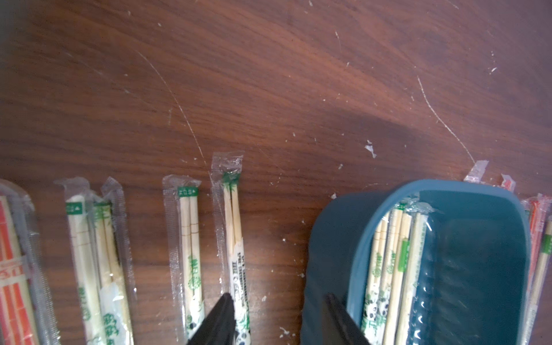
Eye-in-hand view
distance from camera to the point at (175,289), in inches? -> 4.9
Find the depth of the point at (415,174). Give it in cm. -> 19.2
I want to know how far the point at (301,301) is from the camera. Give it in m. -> 0.156
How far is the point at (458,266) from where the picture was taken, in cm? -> 17.5
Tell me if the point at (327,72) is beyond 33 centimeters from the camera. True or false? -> false
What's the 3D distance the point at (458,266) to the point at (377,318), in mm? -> 86
